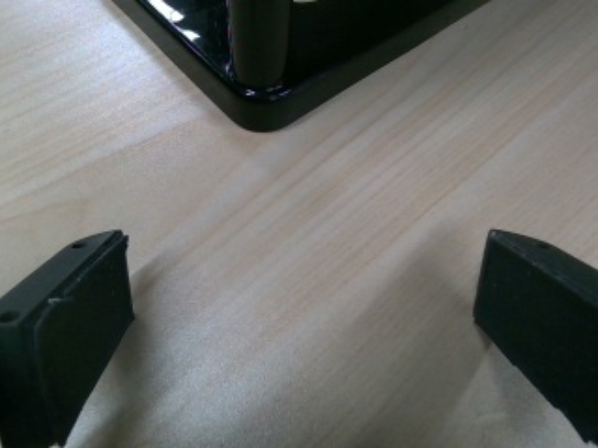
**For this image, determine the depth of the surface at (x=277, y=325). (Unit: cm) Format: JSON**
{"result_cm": 10.0}

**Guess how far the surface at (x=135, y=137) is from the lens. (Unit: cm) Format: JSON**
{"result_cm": 12.2}

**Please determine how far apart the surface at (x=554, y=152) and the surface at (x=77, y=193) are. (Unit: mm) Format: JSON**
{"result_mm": 145}

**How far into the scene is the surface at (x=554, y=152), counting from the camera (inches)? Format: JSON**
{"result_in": 5.2}

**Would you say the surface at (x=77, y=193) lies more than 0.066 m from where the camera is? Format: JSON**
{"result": true}

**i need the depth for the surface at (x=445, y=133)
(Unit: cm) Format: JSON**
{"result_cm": 13.2}

